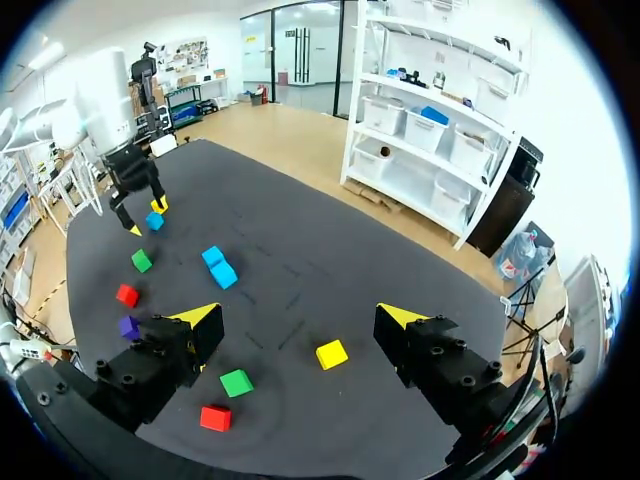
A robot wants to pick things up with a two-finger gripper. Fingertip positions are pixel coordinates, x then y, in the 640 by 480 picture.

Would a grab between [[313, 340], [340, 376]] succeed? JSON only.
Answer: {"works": true}

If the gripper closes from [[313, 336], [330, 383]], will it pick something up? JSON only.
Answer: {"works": true}

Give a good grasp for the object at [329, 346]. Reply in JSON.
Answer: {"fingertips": [[312, 364], [347, 349]]}

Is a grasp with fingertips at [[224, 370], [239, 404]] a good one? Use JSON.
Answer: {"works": true}

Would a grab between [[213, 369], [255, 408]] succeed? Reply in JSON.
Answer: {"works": true}

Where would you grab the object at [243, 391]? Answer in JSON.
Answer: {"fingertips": [[223, 390], [257, 376]]}

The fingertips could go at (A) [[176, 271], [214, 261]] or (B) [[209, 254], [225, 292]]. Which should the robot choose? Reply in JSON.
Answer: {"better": "B", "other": "finger_hits_object"}

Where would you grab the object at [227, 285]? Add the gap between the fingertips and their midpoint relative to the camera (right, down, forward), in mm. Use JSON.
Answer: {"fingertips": [[207, 278], [233, 262]], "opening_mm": 54, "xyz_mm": [-147, 64, 340]}

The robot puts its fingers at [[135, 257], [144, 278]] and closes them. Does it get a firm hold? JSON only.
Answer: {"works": true}

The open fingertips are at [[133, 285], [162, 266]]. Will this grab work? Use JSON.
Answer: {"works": false, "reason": "misses"}

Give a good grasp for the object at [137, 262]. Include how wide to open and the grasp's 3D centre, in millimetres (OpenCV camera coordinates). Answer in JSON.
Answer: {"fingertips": [[130, 272], [157, 253]], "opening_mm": 77, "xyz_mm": [-330, 61, 334]}

